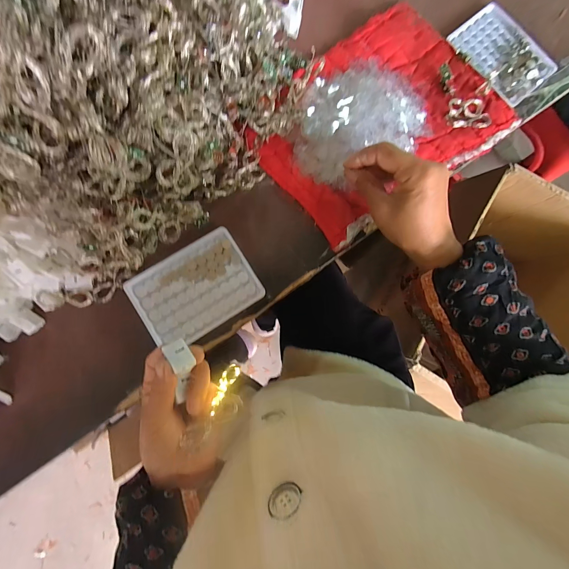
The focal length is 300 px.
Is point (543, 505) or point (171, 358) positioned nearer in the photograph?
point (543, 505)

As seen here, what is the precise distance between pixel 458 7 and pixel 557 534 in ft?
1.934

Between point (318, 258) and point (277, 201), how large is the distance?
0.086 metres

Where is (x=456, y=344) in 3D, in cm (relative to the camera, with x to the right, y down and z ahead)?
(17.2, 5.9, 30.5)

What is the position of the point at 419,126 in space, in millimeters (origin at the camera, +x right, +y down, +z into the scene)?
(172, -203, 376)

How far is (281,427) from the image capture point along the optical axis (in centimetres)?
28.0

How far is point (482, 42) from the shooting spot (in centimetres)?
40.1

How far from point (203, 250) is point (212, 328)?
9.1cm

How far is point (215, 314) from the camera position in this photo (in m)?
0.342

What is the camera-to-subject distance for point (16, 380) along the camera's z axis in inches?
13.25

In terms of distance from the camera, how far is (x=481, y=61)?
0.399 metres

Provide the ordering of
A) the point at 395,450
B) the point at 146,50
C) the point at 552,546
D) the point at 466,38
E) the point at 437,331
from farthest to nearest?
the point at 466,38 > the point at 437,331 > the point at 146,50 > the point at 395,450 > the point at 552,546

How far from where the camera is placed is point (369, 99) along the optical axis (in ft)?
1.172

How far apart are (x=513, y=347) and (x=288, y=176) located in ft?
0.972

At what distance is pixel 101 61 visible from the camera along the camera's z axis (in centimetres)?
22.4

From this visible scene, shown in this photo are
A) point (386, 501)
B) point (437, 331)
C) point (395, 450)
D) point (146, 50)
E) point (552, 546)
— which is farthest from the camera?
point (437, 331)

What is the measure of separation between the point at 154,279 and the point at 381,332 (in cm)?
36.7

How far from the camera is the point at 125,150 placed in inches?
10.58

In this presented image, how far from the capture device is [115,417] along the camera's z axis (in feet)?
1.098

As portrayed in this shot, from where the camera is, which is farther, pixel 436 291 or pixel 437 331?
pixel 437 331

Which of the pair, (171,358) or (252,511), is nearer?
(252,511)

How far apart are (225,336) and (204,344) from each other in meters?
0.025

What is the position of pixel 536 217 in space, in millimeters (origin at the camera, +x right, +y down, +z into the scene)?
(596, -161, 707)
